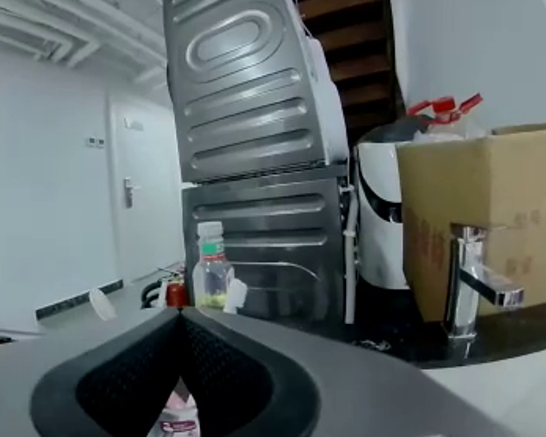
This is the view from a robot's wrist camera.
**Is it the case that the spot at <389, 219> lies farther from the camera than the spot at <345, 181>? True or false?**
True

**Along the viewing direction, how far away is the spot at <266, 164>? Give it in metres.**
0.689 meters

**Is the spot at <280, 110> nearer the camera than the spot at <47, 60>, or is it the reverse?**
The spot at <280, 110>

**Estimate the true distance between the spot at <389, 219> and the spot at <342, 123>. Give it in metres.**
0.673 meters

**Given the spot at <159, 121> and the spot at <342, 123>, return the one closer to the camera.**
The spot at <342, 123>

